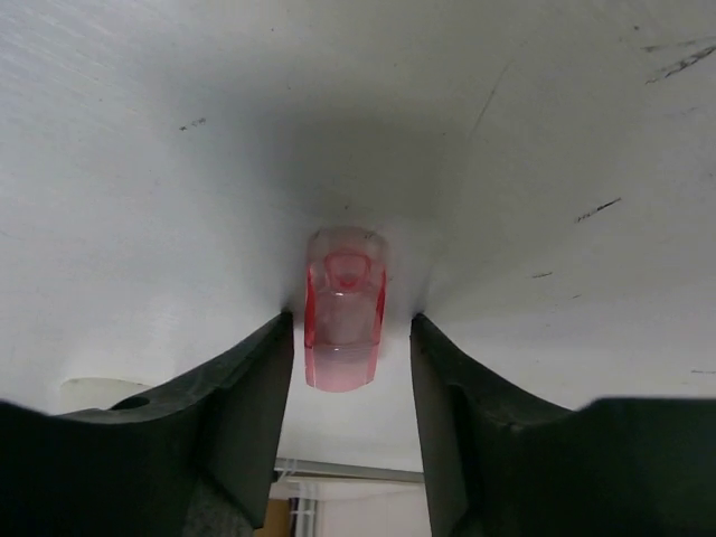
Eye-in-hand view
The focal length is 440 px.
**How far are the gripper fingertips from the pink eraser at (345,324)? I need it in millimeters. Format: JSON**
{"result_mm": 31}

